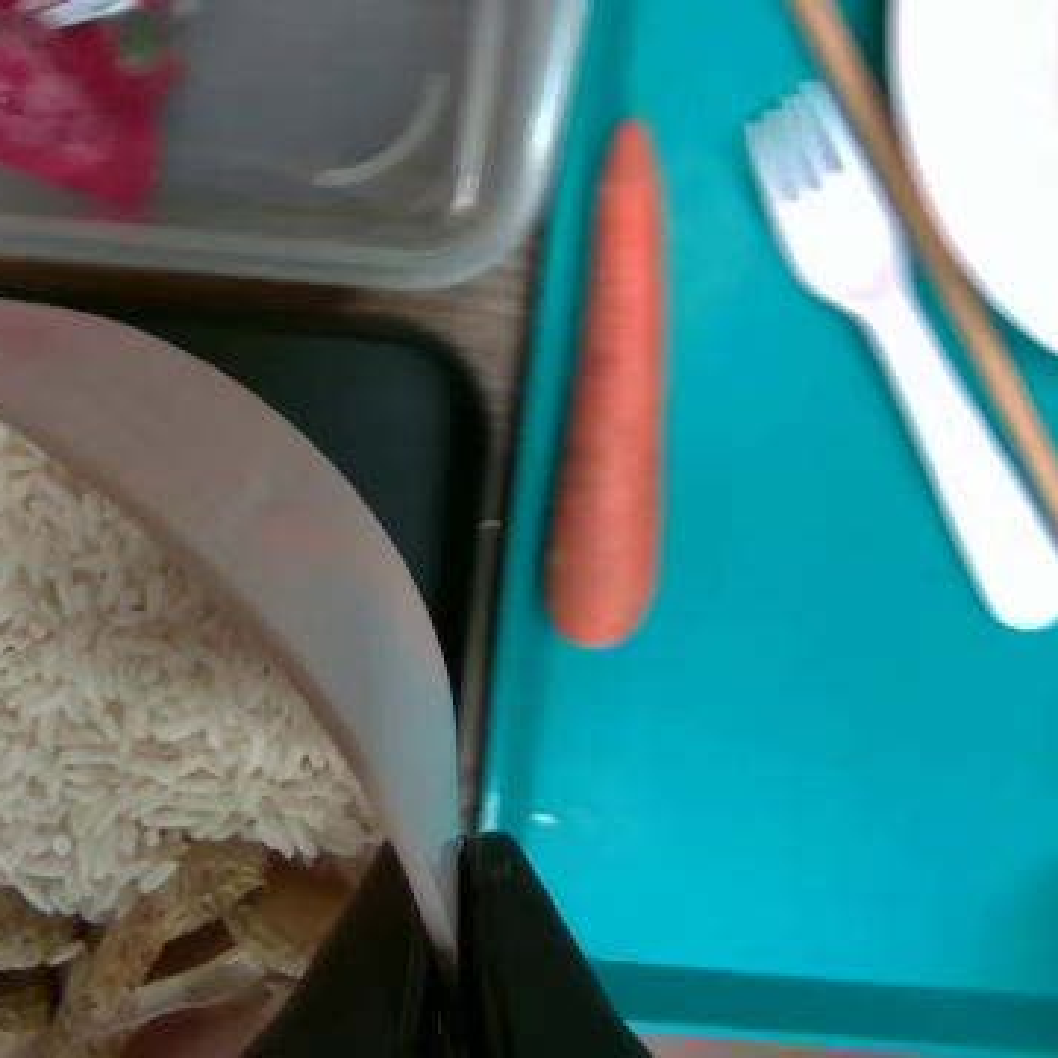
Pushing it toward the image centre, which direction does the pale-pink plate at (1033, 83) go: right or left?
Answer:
left
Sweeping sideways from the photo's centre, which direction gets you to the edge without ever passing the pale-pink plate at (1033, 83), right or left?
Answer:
left
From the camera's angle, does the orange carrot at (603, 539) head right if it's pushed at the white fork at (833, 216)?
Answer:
yes
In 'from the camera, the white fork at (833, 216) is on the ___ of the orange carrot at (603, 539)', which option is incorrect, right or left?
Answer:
left
